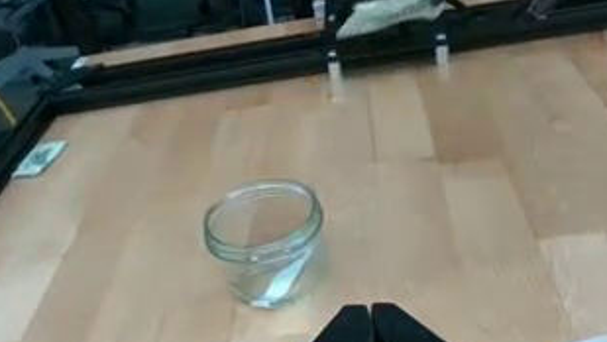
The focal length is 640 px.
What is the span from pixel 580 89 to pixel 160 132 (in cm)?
38.1

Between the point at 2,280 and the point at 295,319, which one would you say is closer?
the point at 295,319

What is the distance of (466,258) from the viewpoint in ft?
1.27

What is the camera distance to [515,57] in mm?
617

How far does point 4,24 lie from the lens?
3.32 metres

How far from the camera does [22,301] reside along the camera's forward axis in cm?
42.8

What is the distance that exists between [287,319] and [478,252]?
0.12m

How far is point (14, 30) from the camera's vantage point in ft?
11.04

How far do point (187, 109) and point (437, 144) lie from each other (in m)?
0.27

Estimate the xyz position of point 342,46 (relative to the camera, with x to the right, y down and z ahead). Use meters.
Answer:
(0.040, -0.126, 0.665)

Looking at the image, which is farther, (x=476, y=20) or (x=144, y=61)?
(x=144, y=61)

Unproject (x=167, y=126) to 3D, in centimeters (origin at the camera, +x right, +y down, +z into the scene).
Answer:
(-13.1, -4.2, 62.4)

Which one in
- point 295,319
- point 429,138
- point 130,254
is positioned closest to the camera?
point 295,319

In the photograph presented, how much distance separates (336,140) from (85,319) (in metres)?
0.25

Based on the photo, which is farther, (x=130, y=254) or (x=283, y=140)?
(x=283, y=140)

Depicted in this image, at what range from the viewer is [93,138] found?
2.073 feet

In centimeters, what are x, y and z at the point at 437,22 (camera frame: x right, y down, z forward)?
(13.5, -14.9, 65.7)

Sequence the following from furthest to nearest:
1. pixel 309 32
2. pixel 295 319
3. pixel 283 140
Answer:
pixel 309 32 → pixel 283 140 → pixel 295 319

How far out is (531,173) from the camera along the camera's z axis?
1.478 ft

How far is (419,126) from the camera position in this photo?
1.758 ft

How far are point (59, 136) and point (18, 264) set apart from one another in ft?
0.70

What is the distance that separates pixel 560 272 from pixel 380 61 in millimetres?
346

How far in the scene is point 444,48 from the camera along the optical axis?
2.067 ft
